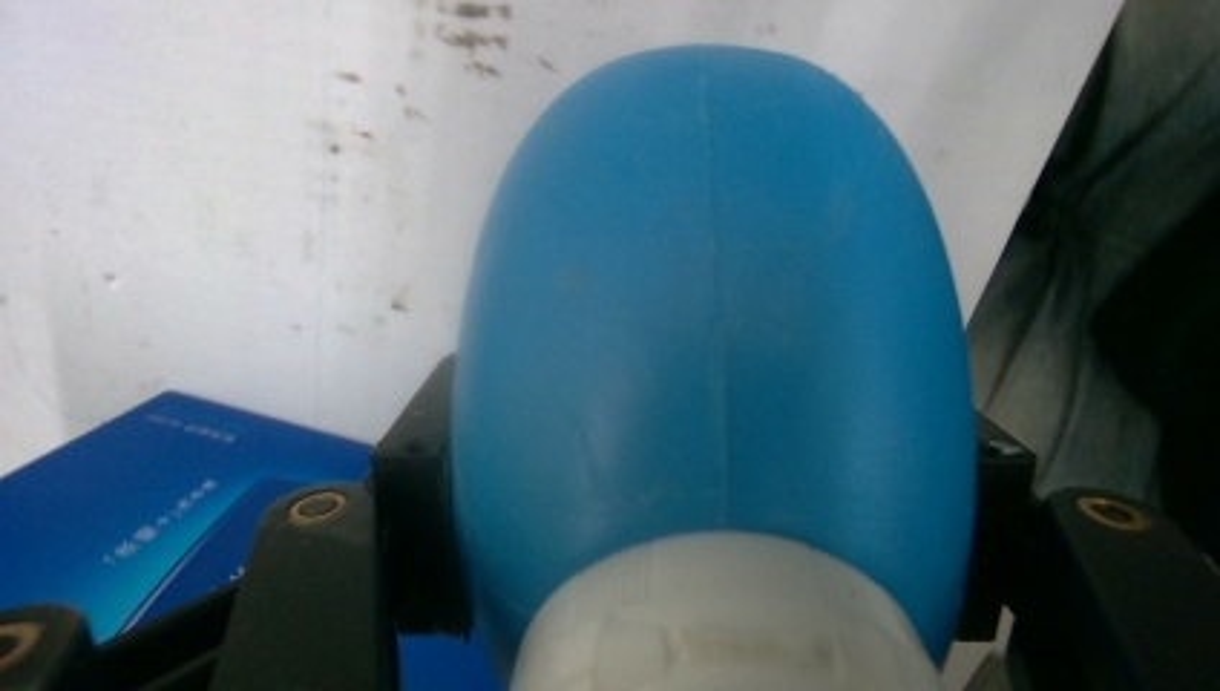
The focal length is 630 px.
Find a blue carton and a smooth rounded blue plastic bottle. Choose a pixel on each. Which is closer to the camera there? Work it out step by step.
Blue carton: at (133, 508), depth: about 26.0 cm
Smooth rounded blue plastic bottle: at (715, 346), depth: about 7.0 cm
Compare the depths: 7.0 < 26.0
Closer: smooth rounded blue plastic bottle
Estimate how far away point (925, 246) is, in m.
0.078
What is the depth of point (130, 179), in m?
0.296
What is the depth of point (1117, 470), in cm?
38.6
